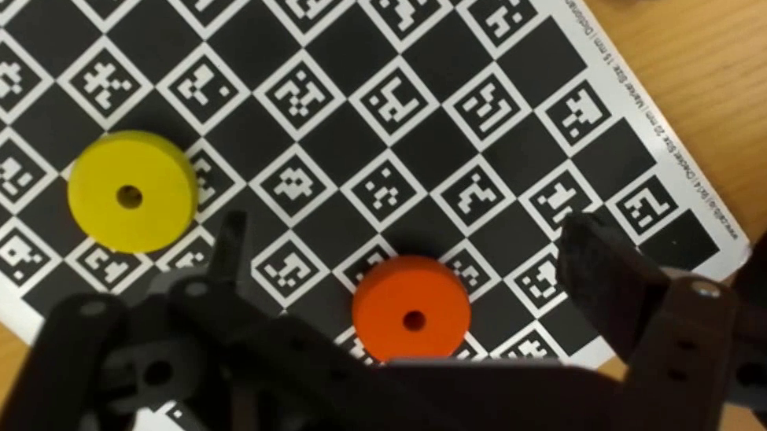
Should I advise someone starting from the round yellow plastic disc @ [133, 182] to search to the left in the image for the orange disc @ [409, 300]?
Options: yes | no
no

Held up as a printed transparency and seen from its reverse side, which side of the round yellow plastic disc @ [133, 182] would the orange disc @ [409, 300] be on, right or left?
Options: left | right
left

Scanning this photo from bottom to top, which do you reach first, the orange disc @ [409, 300] or the round yellow plastic disc @ [133, 182]?
Options: the round yellow plastic disc | the orange disc
the orange disc

